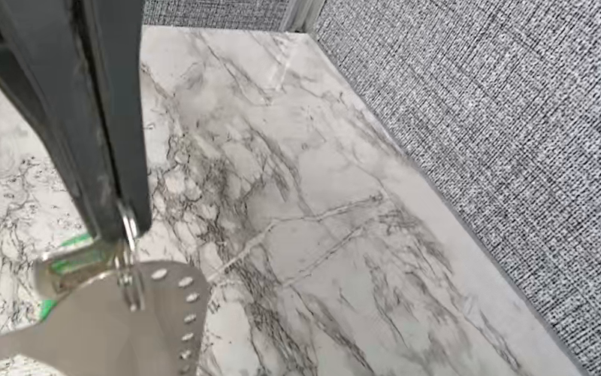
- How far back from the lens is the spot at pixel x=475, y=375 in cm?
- 52.5 centimetres.
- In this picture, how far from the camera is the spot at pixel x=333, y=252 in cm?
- 54.8 centimetres.
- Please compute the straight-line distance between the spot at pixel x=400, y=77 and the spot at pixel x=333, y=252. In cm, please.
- 32.9 centimetres.
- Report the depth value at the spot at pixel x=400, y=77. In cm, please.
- 77.4 centimetres.
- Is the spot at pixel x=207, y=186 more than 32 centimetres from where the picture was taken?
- Yes.
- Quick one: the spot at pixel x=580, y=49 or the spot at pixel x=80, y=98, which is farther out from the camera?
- The spot at pixel x=580, y=49.
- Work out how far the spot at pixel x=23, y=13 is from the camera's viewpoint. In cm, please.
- 8.6 centimetres.
